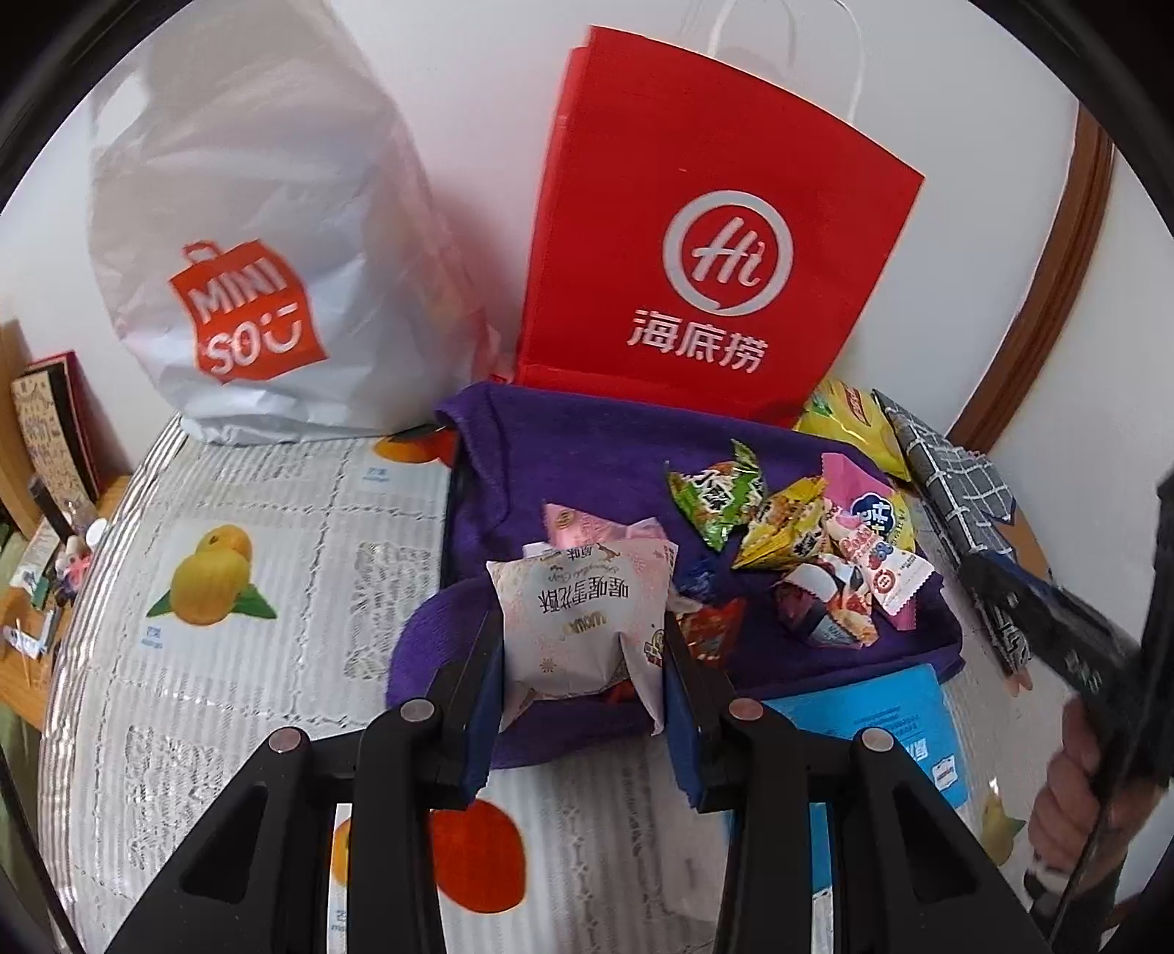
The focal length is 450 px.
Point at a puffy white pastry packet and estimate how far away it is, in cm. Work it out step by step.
Location: (580, 610)
Endpoints: (503, 631), (662, 636)
Span in the image = sqrt((662 - 503)^2 + (636 - 631)^2) = 159 px
True span: about 3.8 cm
Depth = focal length * true span / span in the image = 450 * 3.8 / 159 = 10.8 cm
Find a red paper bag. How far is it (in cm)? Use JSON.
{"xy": [719, 227], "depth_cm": 21.8}
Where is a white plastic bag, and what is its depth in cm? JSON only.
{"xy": [279, 266], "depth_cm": 16.1}
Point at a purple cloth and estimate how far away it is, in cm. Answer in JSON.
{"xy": [596, 455], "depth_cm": 30.6}
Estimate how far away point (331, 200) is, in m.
0.145
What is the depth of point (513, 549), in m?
0.241
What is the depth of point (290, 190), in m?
0.129
